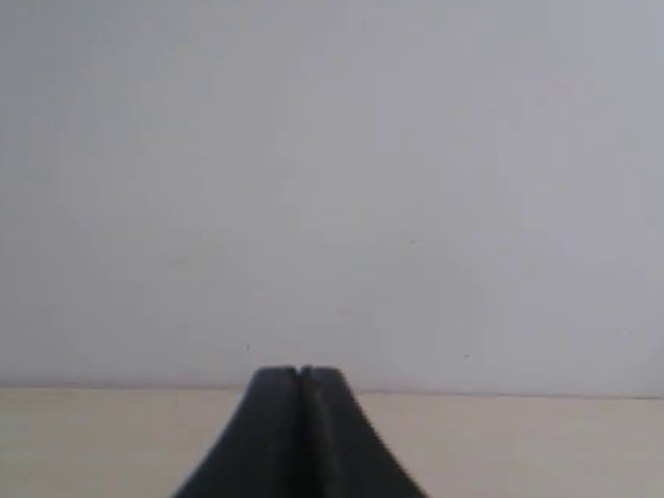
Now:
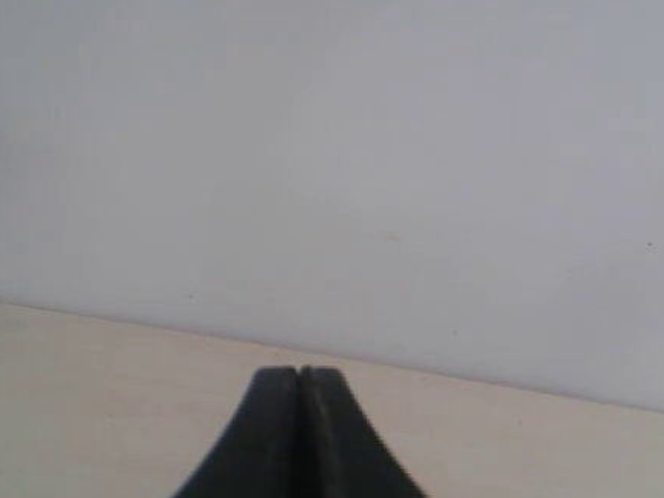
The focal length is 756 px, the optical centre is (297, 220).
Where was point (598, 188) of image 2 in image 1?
[361, 196]
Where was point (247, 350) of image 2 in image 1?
[33, 395]
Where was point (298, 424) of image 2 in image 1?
on the gripper
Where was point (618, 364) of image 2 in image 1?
[395, 356]
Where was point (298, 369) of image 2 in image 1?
on the gripper
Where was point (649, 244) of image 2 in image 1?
[410, 243]
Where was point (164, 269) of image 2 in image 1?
out of view
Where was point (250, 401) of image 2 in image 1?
on the gripper
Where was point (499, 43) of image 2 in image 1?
[257, 64]
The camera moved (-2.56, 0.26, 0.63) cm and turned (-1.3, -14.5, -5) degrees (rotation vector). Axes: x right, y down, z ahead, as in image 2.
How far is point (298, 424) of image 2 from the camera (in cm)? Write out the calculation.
Same point in image 1: it moves with the camera, so can't triangulate
Depth by eye ≈ 9.6 cm
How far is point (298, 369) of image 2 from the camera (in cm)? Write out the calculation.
Same point in image 1: it moves with the camera, so can't triangulate
Depth by eye ≈ 68.2 cm
